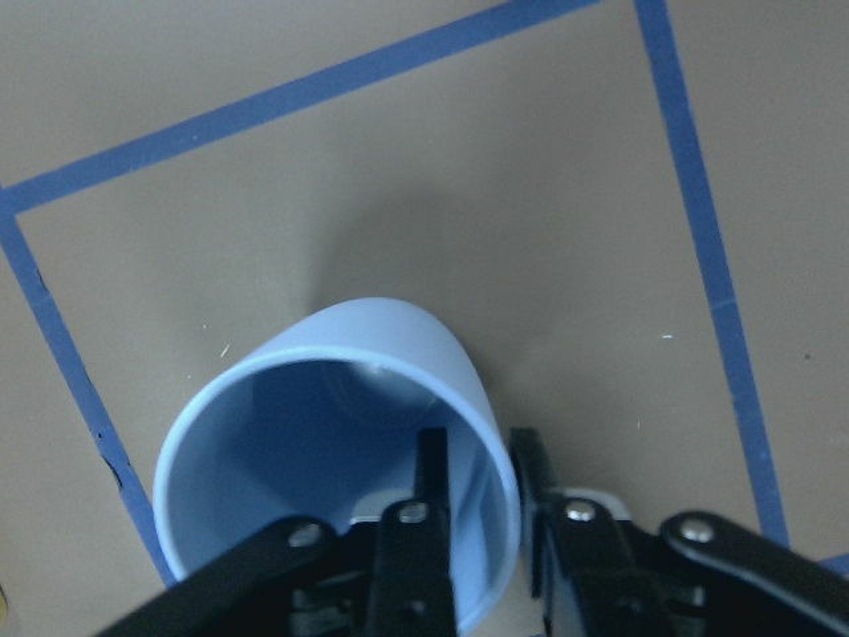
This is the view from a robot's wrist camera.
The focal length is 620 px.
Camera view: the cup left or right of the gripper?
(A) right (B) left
B
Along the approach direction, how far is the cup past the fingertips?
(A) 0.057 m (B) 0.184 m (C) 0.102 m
A
